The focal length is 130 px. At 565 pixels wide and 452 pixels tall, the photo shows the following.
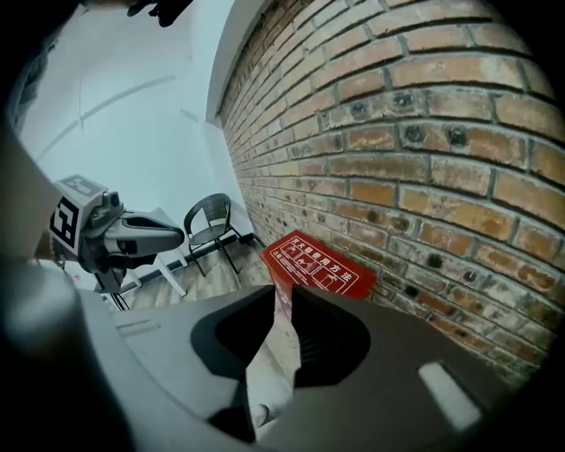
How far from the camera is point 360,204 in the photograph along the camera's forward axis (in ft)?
1.009

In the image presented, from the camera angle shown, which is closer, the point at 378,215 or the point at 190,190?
the point at 378,215

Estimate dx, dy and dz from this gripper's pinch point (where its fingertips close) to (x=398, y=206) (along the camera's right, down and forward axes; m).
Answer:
(0.248, -0.082, 0.120)

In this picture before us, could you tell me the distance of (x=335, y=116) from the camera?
0.851ft

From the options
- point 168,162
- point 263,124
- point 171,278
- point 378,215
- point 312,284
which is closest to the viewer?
point 378,215

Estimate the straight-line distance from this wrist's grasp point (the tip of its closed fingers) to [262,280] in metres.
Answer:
1.029

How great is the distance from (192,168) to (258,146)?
94.0 centimetres

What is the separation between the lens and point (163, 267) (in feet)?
2.693

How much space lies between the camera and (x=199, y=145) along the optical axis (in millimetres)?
1104

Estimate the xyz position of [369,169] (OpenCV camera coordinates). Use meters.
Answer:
(0.190, -0.110, 0.253)

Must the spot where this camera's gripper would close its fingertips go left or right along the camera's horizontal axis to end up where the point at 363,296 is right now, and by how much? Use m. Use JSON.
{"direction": "right", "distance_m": 0.196}

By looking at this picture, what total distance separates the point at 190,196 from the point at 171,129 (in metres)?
0.726

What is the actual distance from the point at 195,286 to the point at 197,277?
0.121 meters

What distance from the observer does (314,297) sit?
0.265 feet

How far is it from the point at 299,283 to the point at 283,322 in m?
0.567

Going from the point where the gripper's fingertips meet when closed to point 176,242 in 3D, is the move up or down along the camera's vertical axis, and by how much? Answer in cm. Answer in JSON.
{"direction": "up", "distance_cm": 2.1}

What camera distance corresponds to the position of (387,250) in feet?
0.921

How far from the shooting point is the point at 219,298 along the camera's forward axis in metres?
0.075

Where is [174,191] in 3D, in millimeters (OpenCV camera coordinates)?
(-1116, -297, 1132)

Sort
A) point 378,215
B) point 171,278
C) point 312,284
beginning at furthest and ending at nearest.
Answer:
point 171,278 → point 312,284 → point 378,215

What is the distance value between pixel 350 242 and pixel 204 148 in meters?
1.473

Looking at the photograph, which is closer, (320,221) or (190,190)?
(320,221)

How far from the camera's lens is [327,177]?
1.201ft

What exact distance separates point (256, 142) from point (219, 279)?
45.41 inches

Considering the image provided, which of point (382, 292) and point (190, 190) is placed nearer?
point (382, 292)

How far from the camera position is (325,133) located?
1.007 ft

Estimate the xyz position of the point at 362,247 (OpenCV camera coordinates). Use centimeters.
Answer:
(22.9, 8.0, 34.8)
